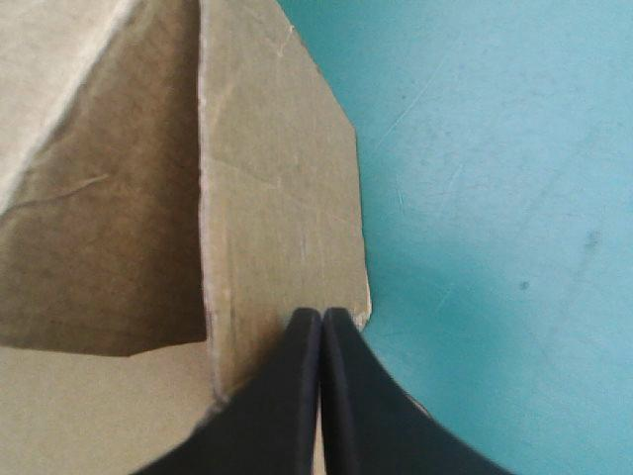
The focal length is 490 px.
Taking depth into account, the point at column 507, row 393 and the point at column 364, row 374 are 18.6 centimetres apart.
When the point at column 507, row 393 and the point at column 364, row 374 are compared by distance to the camera, the closer is the point at column 364, row 374.
The z-distance from the camera to the point at column 470, row 197 is 25.3 centimetres.
In camera coordinates, the point at column 512, row 129 has a depth of 25.0 centimetres.
In camera coordinates, the point at column 587, row 338 has a depth of 23.5 centimetres.
In this image, the depth of the point at column 490, row 166 is roughly 25.2 centimetres.
The distance of the point at column 587, row 338 from the point at column 490, row 166 is about 9.4 centimetres.
